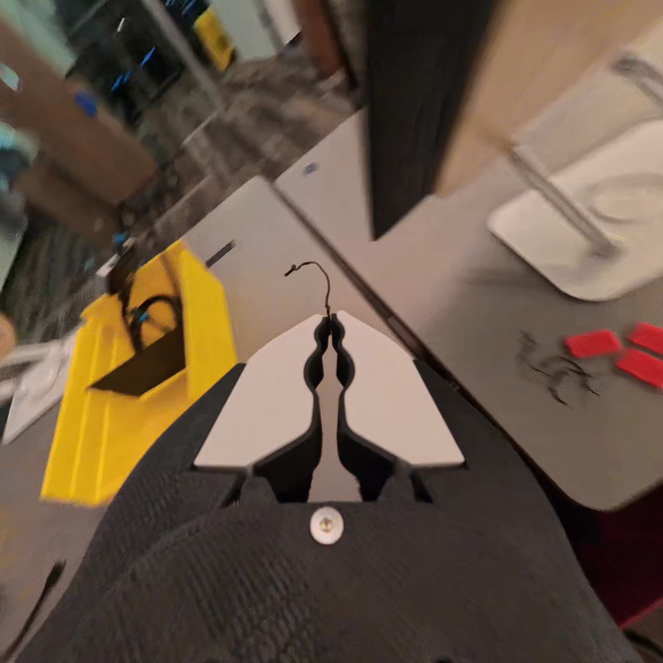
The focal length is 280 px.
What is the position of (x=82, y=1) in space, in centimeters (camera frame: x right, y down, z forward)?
(-321.1, -425.1, 358.0)

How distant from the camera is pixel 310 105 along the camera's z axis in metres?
2.300

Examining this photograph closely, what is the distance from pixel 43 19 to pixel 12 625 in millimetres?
6470

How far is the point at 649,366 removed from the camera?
0.243 m

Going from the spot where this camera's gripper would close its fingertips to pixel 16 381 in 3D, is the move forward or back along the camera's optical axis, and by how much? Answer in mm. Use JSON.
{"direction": "forward", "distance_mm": 529}

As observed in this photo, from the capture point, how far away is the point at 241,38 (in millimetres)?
3382

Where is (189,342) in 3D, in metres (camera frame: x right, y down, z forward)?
(-0.158, 0.012, 0.310)

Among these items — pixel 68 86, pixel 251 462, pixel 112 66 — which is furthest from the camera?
pixel 112 66

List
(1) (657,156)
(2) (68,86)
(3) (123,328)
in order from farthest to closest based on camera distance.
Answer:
(2) (68,86) → (3) (123,328) → (1) (657,156)

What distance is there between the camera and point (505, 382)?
11.26 inches

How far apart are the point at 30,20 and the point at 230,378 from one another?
21.625 feet

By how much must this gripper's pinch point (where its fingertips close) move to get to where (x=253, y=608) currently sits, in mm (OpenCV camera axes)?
(-10, 48, -104)

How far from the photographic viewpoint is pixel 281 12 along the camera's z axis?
115.00 inches

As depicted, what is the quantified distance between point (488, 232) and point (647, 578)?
0.673 meters

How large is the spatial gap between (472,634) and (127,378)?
0.483 meters

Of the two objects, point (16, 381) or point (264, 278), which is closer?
point (264, 278)

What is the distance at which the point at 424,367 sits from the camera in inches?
3.69

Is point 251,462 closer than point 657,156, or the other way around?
point 251,462

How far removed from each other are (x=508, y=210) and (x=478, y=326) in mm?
170

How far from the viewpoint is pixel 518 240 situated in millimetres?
343

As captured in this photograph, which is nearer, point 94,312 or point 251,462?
point 251,462

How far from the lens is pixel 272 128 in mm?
2427

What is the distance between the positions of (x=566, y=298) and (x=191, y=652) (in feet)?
1.250

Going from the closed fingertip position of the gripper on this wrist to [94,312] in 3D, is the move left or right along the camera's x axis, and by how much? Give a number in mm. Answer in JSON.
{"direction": "left", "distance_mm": 389}

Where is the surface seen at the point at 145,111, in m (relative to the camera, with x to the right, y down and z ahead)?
(-2.708, -3.207, 4.058)

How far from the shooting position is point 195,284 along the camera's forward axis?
1.292 feet

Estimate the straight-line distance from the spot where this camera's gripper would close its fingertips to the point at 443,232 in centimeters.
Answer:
32.8
